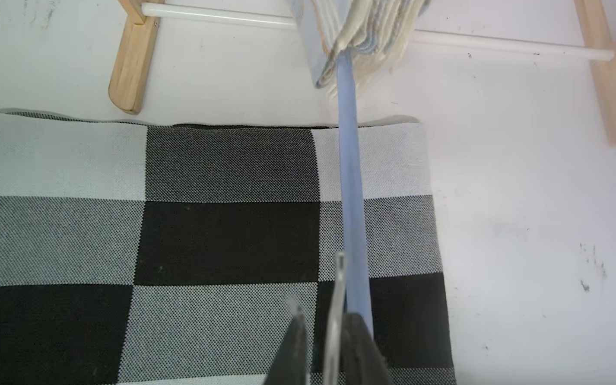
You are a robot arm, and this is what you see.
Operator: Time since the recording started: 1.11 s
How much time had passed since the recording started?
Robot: 1.11 s had passed since the recording started.
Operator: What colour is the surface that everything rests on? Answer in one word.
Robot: White
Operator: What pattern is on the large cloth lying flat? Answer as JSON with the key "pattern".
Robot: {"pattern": "checked"}
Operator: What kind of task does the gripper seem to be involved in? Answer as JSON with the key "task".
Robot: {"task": "handling fabric on a small rack"}
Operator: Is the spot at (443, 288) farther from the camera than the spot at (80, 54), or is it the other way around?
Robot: The spot at (80, 54).
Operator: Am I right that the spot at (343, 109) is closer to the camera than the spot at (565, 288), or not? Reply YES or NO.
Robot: YES.
